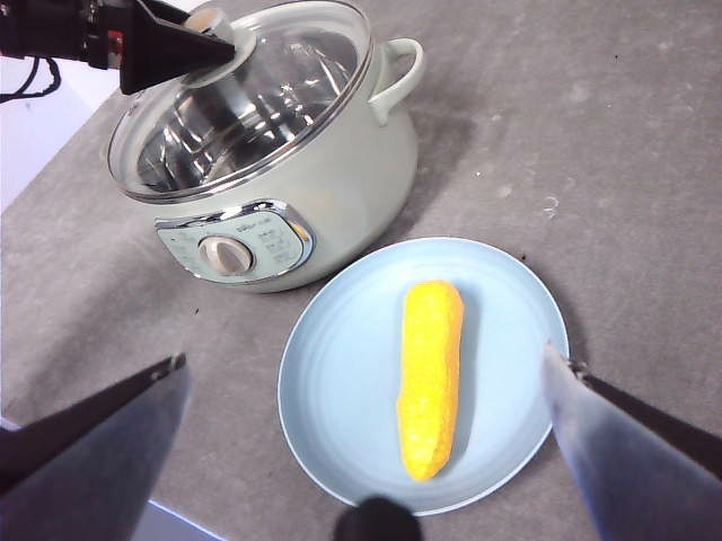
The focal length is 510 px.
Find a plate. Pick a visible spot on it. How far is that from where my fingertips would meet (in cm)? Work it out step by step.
Where the fingertips would meet: at (369, 366), depth ≈ 13.4 cm
Plate: at (339, 373), depth ≈ 37.7 cm
Ahead = object depth - fingertip depth = 37.7 - 13.4 = 24.3 cm
Right of the fingertips ≈ -2.3 cm
Down from the fingertips ≈ 5.2 cm
Distance = √(ahead² + right² + down²) = √(24.3² + (-2.3)² + 5.2²) = 25.0 cm
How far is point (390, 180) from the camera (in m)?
0.406
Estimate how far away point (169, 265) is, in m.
0.535
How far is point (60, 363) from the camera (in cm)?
50.5
